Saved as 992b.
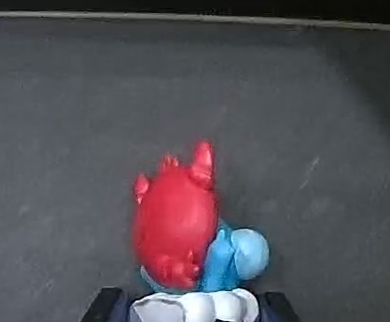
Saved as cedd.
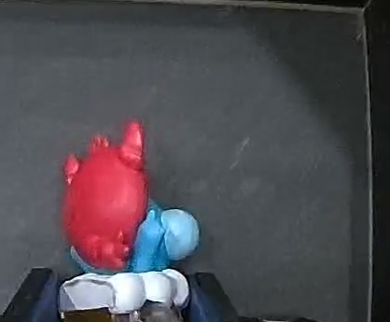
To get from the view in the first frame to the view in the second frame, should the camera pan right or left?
Right.
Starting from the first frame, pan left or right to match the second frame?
Right.
